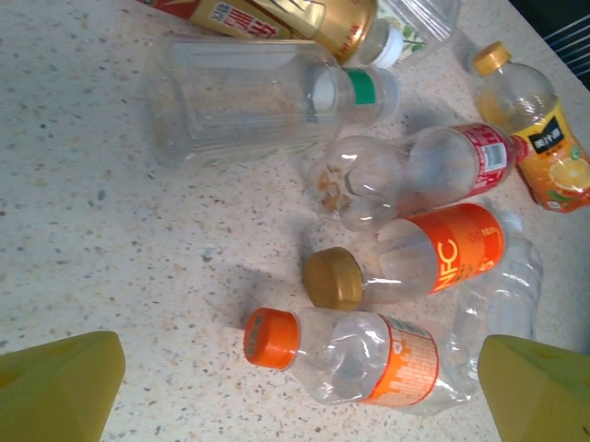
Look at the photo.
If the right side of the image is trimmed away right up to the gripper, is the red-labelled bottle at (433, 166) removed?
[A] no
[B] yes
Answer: B
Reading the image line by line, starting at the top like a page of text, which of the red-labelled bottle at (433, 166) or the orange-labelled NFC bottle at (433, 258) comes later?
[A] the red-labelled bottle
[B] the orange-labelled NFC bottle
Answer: B
